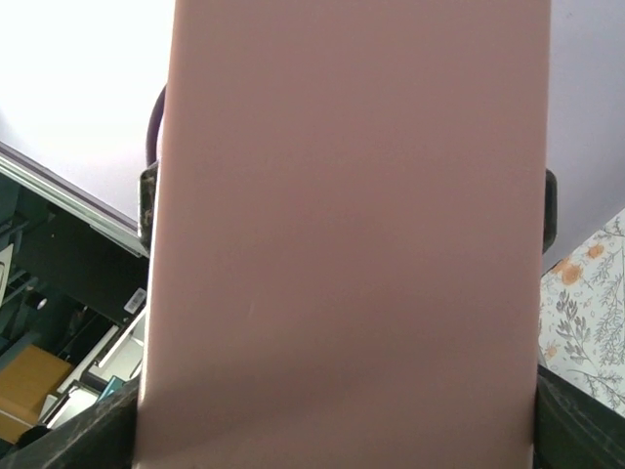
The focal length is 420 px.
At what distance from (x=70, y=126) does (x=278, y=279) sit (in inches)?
28.65

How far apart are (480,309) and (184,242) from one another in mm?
56

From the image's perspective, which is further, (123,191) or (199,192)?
(123,191)

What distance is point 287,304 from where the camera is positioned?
7.6 cm

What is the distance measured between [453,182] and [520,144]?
0.015 m

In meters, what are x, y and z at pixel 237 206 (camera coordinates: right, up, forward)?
(-0.014, 0.005, 0.077)

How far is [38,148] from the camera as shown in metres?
0.711

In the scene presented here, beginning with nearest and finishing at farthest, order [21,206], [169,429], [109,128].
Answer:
1. [169,429]
2. [109,128]
3. [21,206]

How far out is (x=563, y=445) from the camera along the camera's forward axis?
0.226ft

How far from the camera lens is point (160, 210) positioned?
0.078m

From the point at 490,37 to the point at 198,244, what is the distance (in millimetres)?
68

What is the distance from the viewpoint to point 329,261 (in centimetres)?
7.6

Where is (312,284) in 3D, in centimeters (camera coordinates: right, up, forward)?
(0.0, -0.9, 7.6)

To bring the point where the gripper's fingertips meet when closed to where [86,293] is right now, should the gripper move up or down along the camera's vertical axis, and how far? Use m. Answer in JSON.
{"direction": "down", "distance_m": 0.079}

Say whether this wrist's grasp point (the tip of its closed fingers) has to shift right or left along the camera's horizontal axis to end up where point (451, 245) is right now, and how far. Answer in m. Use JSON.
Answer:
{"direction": "right", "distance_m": 0.020}

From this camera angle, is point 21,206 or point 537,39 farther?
point 21,206

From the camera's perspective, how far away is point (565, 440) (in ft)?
0.224

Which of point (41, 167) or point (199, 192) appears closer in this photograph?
point (199, 192)

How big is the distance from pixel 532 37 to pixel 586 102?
52.5 cm

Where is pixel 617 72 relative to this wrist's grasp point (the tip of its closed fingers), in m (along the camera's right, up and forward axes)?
(0.354, 0.225, 0.381)

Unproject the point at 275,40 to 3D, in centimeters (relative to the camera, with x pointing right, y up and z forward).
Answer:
(-0.7, 3.6, 7.9)

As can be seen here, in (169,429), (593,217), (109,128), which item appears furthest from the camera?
(109,128)

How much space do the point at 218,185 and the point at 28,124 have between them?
772 mm

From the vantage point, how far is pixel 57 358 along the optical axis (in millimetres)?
3681

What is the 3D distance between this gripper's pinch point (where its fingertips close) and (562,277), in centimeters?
53.3

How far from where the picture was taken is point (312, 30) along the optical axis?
0.256 feet

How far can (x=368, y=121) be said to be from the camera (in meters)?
0.077
